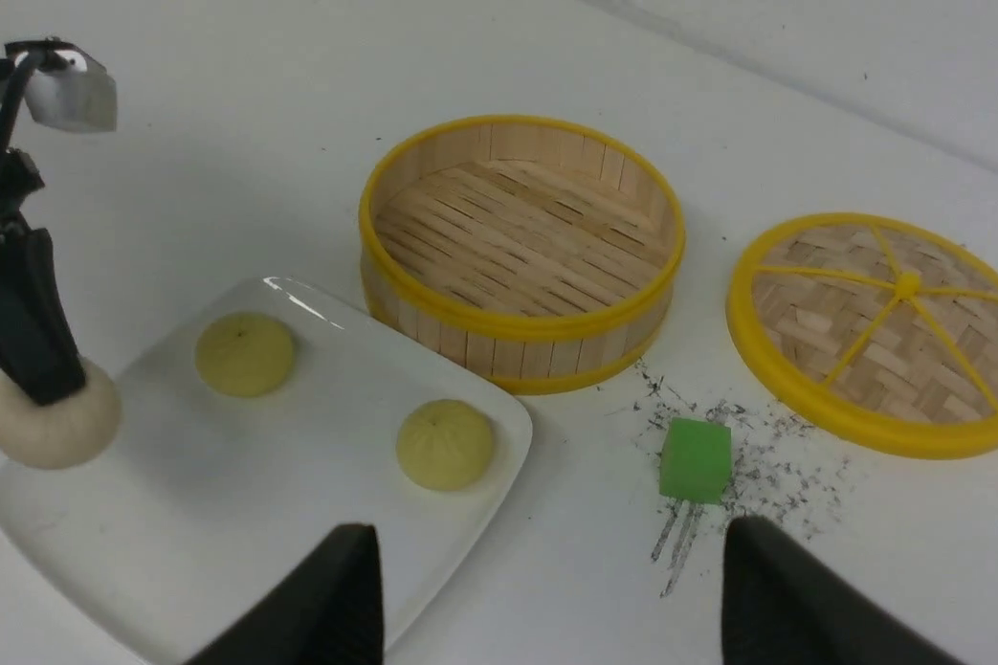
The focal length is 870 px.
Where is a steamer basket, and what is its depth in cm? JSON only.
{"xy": [517, 336], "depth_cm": 52.3}
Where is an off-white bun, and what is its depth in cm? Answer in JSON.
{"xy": [53, 426], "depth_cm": 40.0}
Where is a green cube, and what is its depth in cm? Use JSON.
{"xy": [695, 459], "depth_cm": 49.8}
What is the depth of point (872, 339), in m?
0.57
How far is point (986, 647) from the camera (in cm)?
46.7
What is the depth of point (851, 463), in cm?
54.2
